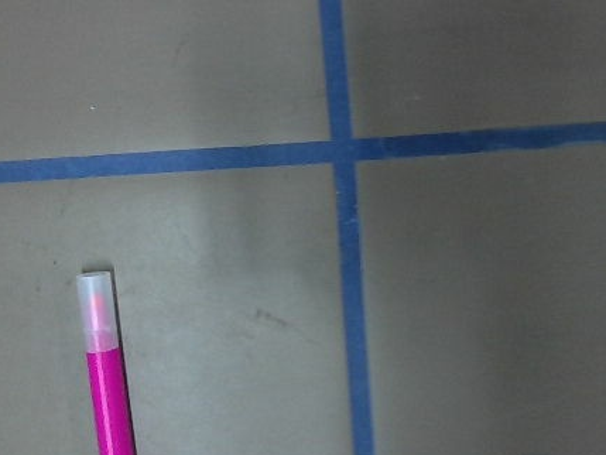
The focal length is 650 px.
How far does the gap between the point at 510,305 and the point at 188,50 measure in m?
0.19

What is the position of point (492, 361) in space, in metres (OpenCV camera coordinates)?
(0.088, 0.062, 0.309)

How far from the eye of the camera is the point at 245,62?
0.29 m

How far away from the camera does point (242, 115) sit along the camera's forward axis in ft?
0.97

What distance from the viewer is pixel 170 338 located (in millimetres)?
306

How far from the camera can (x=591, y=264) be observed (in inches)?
12.06

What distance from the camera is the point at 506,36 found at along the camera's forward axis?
29.6cm

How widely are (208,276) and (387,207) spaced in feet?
0.29

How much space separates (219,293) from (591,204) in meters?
0.17

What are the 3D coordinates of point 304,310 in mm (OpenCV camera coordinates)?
(1, 39, 305)

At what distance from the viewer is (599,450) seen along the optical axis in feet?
1.03

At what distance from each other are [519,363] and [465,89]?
5.04 inches

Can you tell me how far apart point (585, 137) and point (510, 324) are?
0.09 meters

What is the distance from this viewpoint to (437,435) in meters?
0.31

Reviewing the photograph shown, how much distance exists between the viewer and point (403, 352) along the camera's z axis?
308 mm

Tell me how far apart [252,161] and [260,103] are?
26 millimetres

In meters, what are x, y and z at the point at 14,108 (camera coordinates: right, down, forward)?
(-0.132, -0.055, 0.294)

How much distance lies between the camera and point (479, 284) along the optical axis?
306mm
